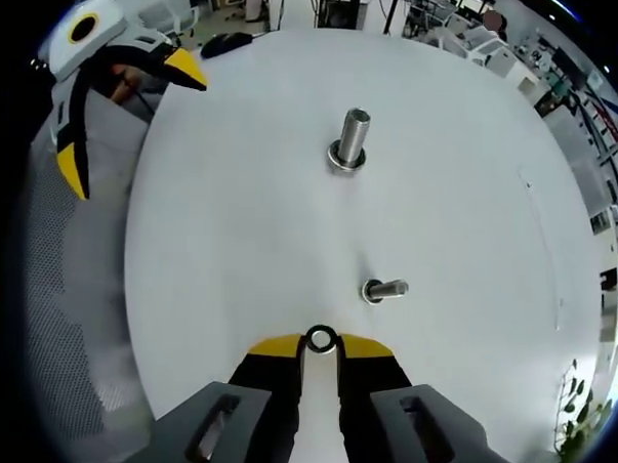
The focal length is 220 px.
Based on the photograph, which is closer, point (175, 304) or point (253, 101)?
point (175, 304)

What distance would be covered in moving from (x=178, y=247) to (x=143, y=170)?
4.89 inches

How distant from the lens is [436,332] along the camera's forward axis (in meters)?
0.154

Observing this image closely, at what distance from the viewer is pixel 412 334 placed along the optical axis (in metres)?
0.154

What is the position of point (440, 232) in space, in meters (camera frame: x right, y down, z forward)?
(0.128, -0.001, 0.185)

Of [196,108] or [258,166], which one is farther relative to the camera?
[196,108]

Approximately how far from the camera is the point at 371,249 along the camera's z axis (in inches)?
6.97

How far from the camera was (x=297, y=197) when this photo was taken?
19.1 centimetres

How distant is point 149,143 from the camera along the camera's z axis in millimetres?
215

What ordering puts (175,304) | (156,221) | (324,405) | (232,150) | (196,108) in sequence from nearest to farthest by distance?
(324,405) → (175,304) → (156,221) → (232,150) → (196,108)

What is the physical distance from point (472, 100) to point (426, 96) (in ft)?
0.483

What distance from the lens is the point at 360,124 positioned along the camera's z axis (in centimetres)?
14.3

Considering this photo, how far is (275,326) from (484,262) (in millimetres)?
219

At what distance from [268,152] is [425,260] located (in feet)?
0.602

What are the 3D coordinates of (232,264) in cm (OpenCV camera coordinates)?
(-6.3, 2.7, 17.0)

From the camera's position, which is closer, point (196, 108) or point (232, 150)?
point (232, 150)

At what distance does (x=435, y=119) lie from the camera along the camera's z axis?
0.240 metres

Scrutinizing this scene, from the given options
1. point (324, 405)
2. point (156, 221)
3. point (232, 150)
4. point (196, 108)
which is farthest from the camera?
point (196, 108)

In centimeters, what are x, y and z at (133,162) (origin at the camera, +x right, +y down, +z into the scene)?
(-23.4, -9.5, 21.0)

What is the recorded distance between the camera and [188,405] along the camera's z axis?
4.2 cm

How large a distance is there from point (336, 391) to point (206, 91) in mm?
392

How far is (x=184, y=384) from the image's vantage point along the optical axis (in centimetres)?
13.3

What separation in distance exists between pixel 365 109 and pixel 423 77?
0.198 metres
